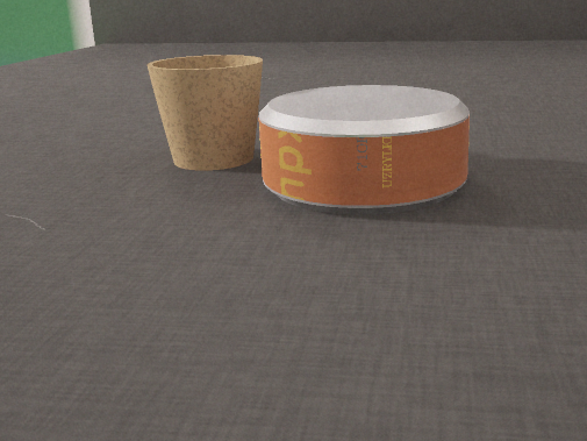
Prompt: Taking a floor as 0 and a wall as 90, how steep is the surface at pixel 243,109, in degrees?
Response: roughly 81°

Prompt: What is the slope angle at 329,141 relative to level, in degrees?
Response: roughly 89°

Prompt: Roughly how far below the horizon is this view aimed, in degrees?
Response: roughly 21°

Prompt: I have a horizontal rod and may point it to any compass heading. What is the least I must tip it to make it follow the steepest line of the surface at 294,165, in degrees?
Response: roughly 90°

